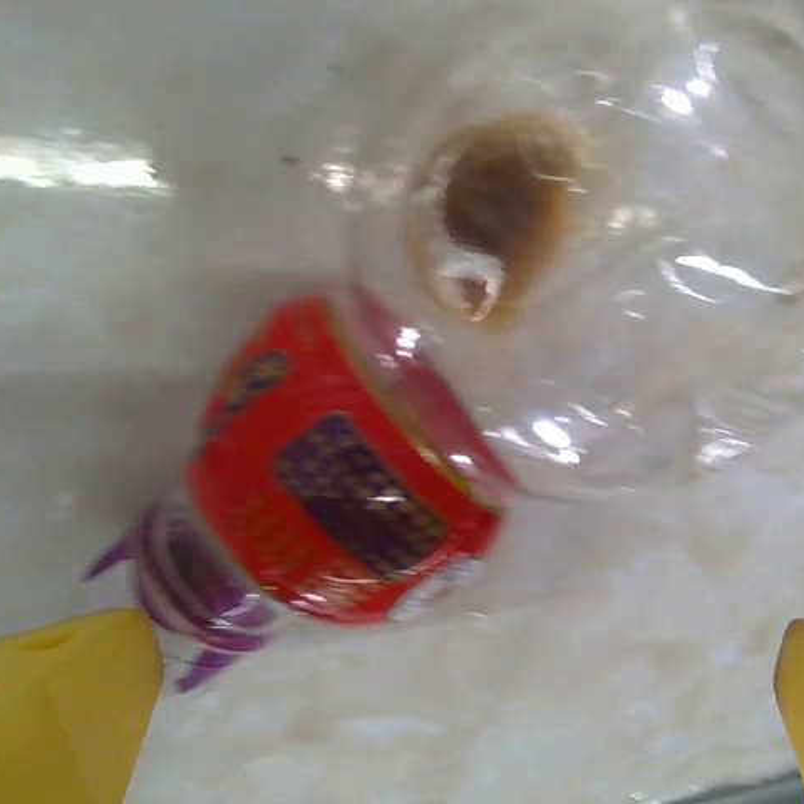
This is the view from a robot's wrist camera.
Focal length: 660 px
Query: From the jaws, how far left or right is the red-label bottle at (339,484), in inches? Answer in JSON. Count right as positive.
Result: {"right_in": -0.8}
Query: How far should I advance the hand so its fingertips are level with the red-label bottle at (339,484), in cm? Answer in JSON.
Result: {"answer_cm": 1.3}
